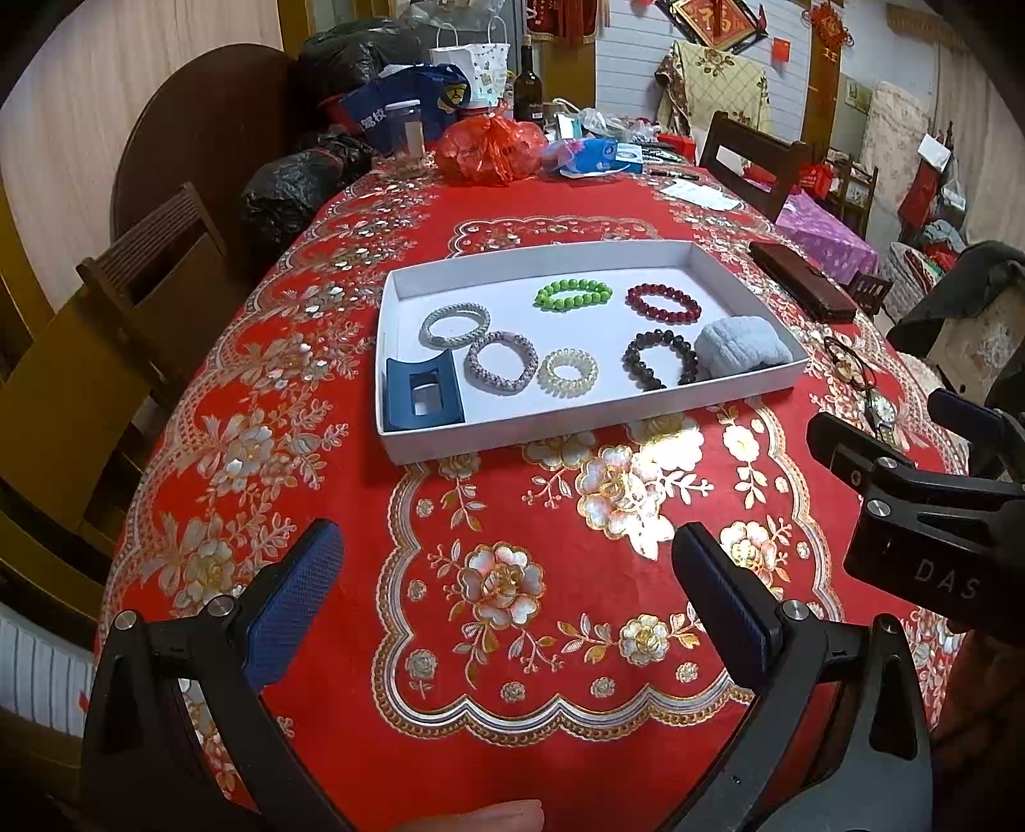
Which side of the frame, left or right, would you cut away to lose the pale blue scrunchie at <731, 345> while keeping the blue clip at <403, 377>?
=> Right
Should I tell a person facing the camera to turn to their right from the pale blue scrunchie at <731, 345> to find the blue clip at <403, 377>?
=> Yes
